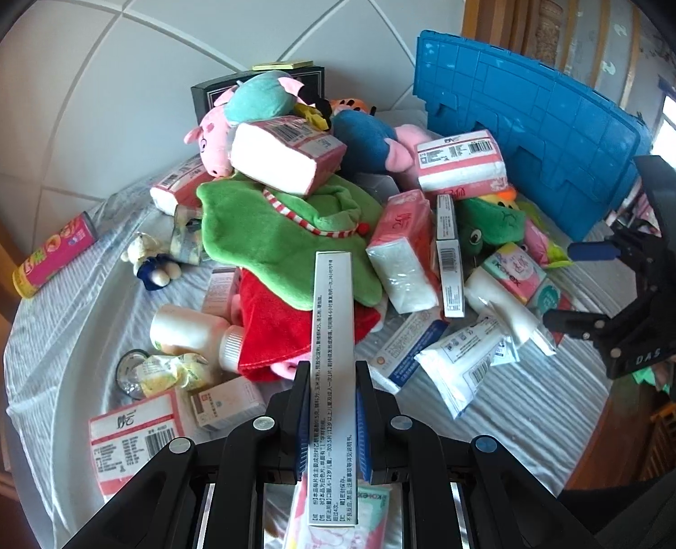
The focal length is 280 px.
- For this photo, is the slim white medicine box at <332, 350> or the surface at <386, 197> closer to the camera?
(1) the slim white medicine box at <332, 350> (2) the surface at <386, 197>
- (1)
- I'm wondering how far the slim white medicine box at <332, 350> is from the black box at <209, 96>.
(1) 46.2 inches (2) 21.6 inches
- (2)
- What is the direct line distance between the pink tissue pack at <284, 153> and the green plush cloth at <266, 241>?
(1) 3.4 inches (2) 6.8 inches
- (1)
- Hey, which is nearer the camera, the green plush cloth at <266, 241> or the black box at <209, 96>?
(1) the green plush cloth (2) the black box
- (1)
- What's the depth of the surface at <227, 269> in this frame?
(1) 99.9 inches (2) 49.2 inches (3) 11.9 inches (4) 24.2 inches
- (3)
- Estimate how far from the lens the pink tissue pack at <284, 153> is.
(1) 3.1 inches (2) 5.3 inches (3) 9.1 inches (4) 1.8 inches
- (3)
